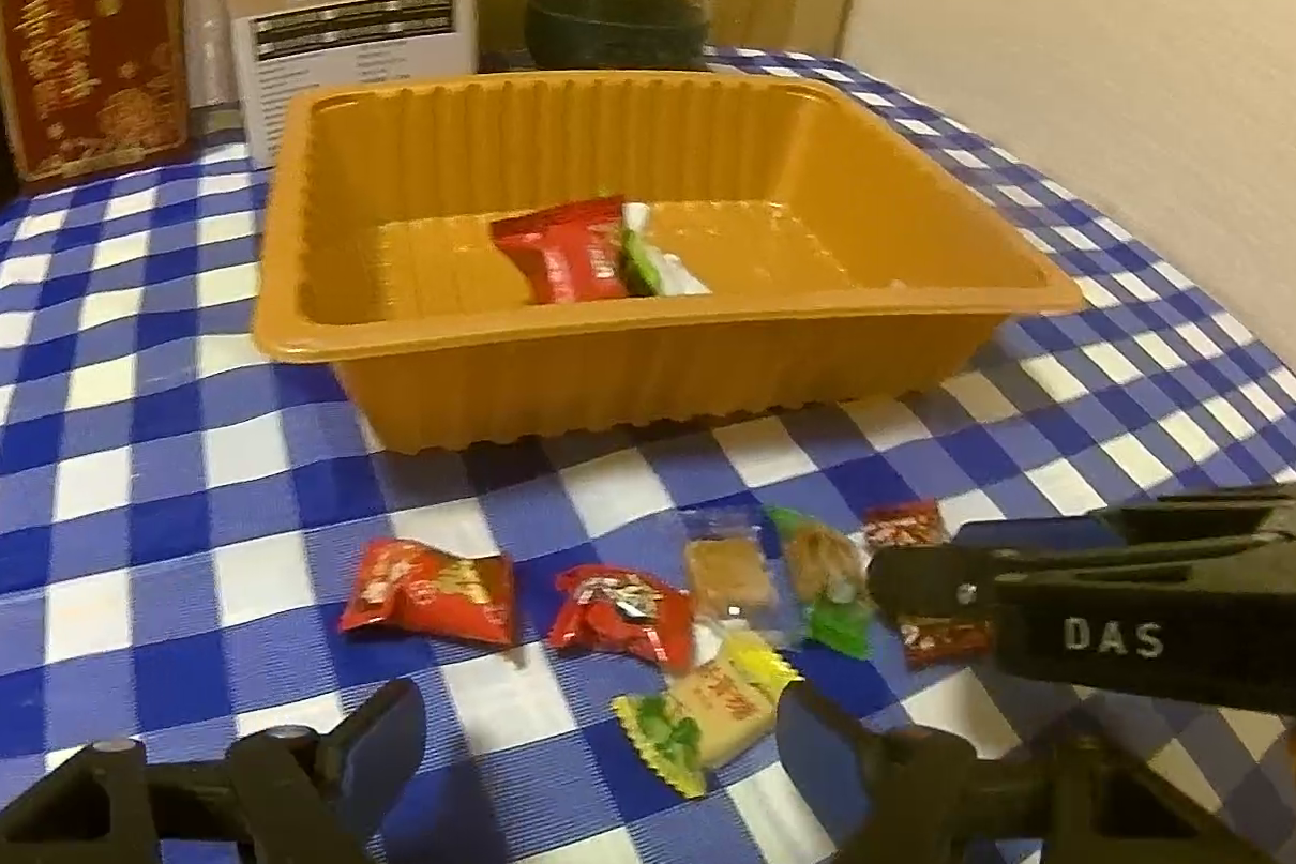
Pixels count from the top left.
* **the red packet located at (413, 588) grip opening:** 0.9 in
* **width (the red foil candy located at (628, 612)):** 0.8 in
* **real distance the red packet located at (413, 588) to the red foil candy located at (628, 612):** 2.2 in
